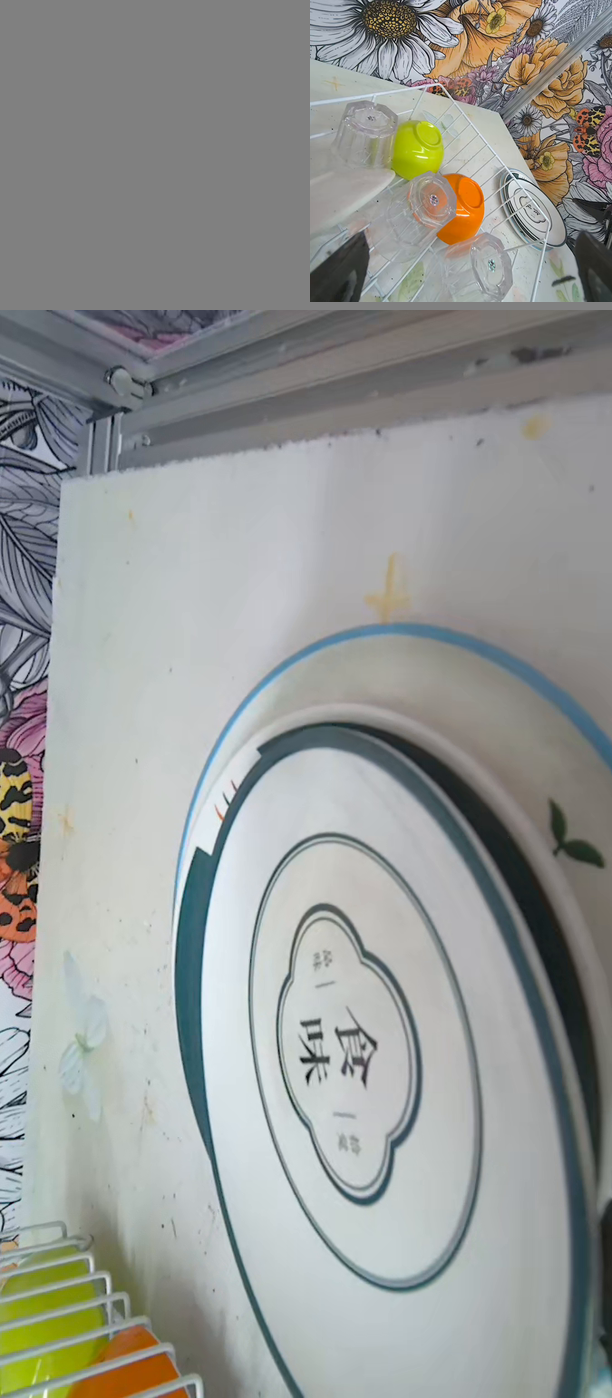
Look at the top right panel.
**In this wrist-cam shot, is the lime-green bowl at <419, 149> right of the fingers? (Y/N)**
N

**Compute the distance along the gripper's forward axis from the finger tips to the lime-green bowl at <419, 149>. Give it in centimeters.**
23 cm from the fingertips.

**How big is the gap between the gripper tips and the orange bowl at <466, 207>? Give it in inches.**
It's 10 in.

